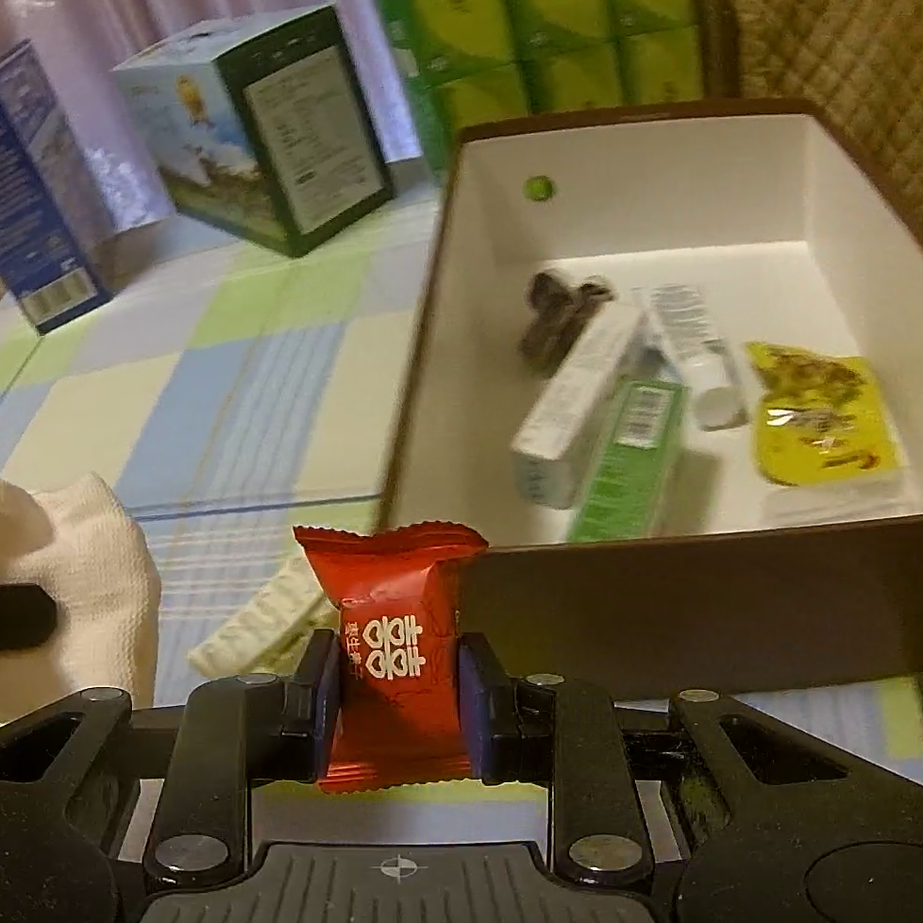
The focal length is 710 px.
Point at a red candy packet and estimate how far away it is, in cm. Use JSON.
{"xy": [391, 583], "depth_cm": 14.0}
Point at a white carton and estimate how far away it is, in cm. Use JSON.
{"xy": [553, 443], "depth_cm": 33.5}
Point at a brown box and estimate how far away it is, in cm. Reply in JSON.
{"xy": [747, 199], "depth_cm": 42.9}
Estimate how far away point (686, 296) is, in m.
0.431
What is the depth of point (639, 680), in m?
0.265
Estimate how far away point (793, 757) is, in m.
0.071
